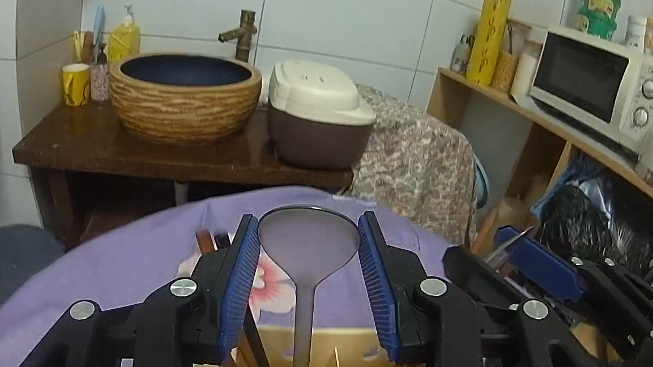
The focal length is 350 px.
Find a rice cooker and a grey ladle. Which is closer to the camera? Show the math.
Rice cooker: at (319, 118), depth ~ 67.8 cm
Grey ladle: at (309, 240), depth ~ 12.6 cm
Comparison: 12.6 < 67.8
Closer to the camera: grey ladle
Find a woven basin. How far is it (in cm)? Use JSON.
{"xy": [167, 97], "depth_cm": 64.8}
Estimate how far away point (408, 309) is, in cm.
7.3
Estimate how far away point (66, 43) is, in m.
0.808
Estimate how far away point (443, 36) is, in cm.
122.8
